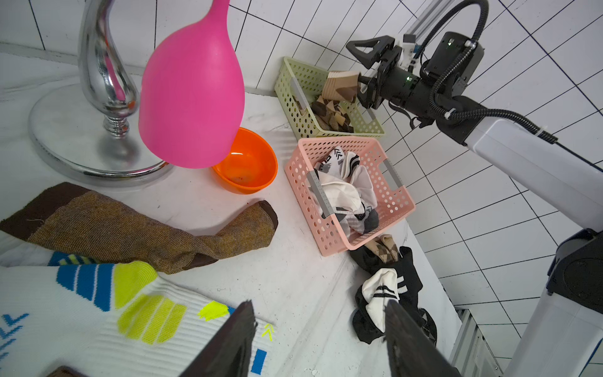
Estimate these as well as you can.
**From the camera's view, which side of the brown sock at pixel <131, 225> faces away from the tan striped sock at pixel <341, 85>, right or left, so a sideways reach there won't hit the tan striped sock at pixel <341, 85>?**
Left

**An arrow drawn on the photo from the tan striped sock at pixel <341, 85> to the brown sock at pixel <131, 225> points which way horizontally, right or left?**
Left

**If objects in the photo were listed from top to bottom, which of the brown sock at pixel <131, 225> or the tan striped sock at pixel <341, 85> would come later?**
The brown sock

